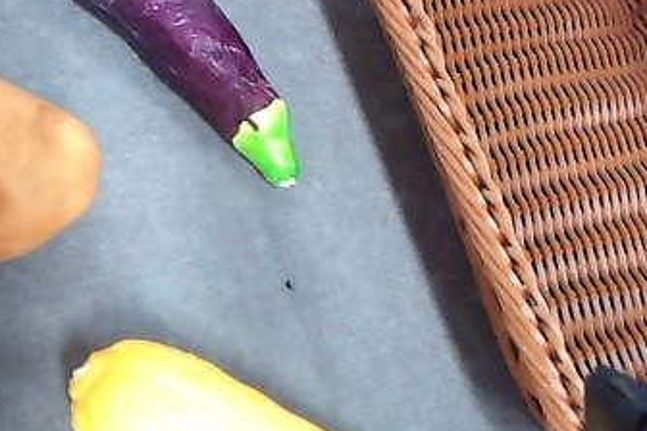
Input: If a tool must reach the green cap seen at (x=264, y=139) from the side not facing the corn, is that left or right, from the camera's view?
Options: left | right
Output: right
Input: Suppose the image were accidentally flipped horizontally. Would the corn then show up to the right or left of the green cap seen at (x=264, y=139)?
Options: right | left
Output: right
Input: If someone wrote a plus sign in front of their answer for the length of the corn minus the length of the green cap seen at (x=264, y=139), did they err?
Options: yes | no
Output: no
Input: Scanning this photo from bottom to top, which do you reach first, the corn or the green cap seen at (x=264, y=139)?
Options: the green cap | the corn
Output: the corn
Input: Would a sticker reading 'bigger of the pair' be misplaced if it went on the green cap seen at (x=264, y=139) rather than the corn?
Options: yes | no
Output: yes
